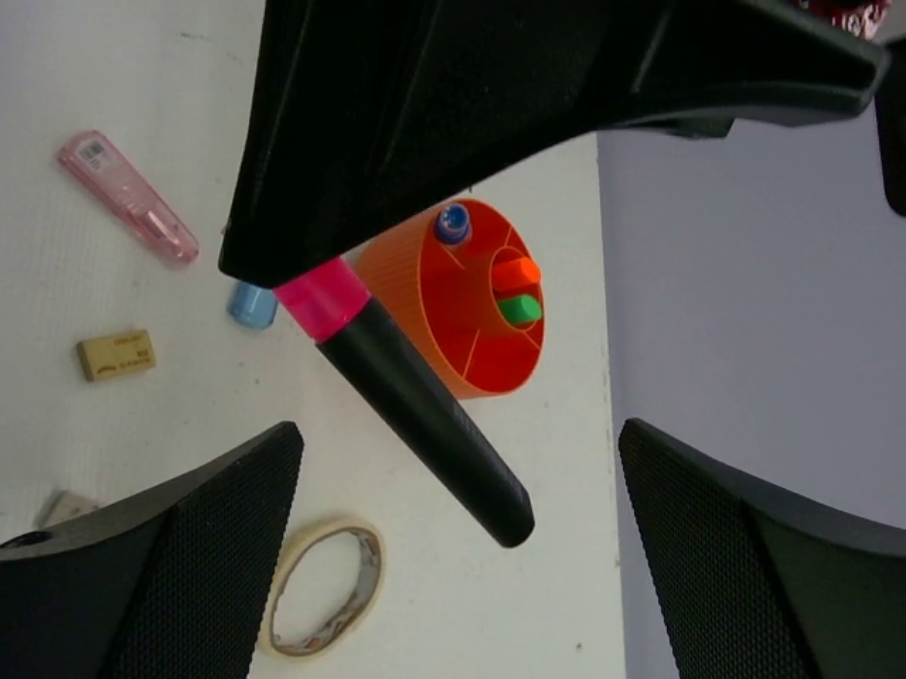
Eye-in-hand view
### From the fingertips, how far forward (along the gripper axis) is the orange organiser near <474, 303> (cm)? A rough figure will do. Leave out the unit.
19

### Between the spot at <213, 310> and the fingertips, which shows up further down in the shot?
the fingertips

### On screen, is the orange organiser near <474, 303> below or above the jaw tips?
above

